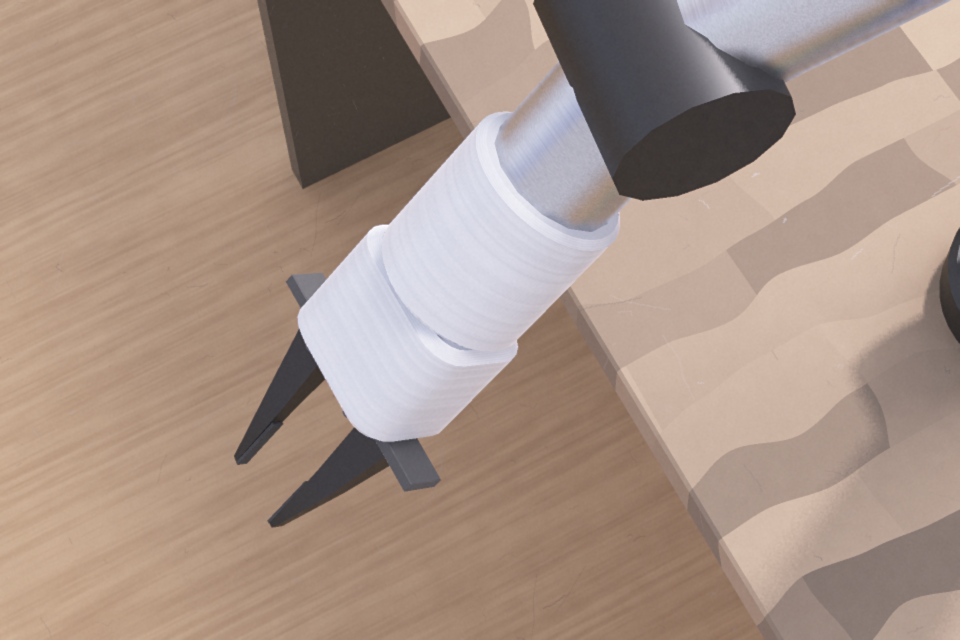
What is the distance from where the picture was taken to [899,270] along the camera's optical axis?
1.243 meters

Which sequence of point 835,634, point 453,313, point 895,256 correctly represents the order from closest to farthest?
point 453,313, point 835,634, point 895,256

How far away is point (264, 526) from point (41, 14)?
49.6 centimetres

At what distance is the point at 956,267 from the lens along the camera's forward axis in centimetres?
120.5

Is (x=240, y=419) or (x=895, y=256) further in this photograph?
(x=240, y=419)

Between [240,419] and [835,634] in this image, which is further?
[240,419]

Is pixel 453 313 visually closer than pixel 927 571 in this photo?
Yes

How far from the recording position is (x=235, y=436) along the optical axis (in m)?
1.859

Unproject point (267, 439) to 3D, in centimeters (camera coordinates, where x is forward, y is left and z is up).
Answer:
(106.1, 9.5, -5.3)

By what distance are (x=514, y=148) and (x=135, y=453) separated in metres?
0.995

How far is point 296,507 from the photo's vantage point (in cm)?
104.4

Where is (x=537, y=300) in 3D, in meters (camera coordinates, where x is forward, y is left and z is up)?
(0.944, -0.023, 0.008)

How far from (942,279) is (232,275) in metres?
0.814

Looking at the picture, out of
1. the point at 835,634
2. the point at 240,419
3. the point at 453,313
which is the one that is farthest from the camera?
the point at 240,419

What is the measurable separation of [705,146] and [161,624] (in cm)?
101.5

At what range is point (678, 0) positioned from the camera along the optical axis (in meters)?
0.868

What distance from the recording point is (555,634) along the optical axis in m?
1.793

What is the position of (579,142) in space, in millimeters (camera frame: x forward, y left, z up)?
(897, -37, 67)

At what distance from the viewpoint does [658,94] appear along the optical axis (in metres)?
0.858

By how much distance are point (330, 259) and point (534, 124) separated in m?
1.017

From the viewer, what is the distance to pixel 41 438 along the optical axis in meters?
1.861

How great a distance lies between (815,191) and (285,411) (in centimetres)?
35.5

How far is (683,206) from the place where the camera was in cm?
126.0
